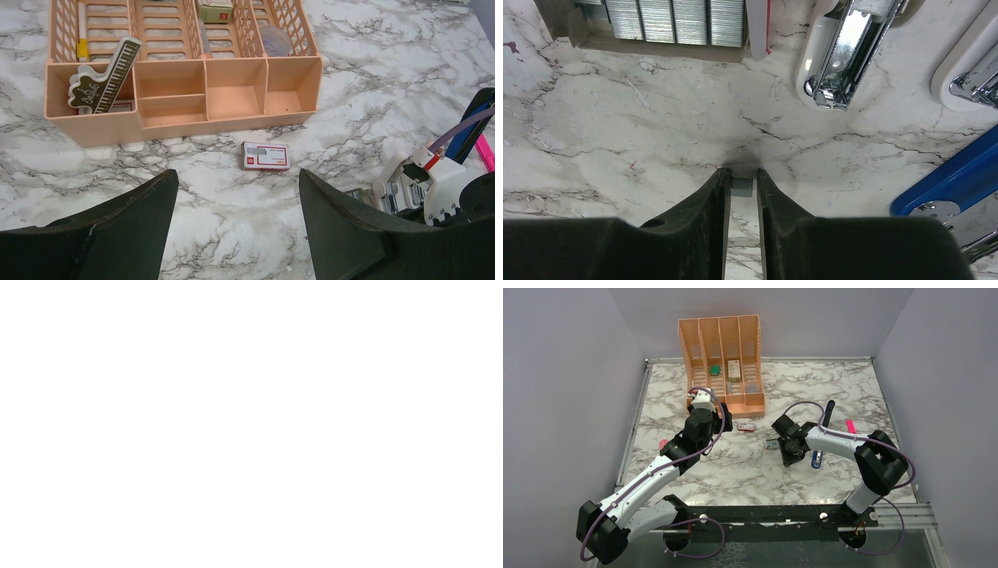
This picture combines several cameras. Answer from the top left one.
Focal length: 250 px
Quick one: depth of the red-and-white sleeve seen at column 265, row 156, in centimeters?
35.8 cm
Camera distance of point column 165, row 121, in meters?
0.343 m
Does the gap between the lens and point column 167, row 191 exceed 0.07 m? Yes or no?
yes
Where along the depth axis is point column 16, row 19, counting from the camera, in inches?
14.1 in
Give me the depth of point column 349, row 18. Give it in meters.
0.527 m
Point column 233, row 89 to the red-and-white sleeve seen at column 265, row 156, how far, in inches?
4.3 in
